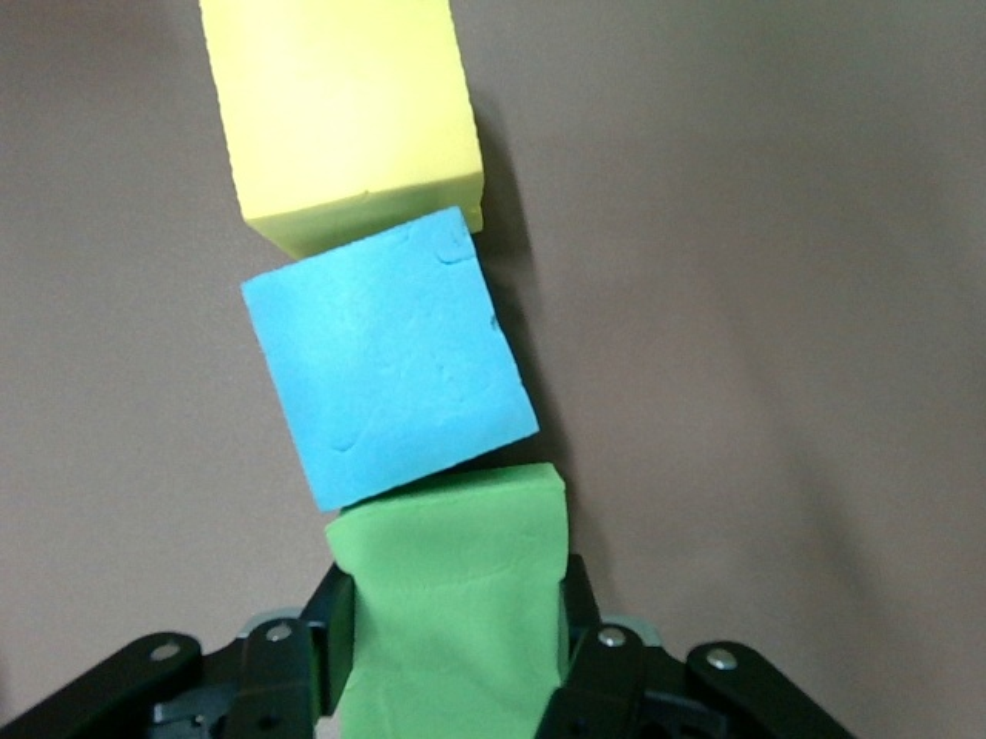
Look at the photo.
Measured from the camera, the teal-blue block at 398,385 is 6 in away.
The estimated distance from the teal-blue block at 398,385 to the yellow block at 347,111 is 3 in.
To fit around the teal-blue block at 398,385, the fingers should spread 2 in.
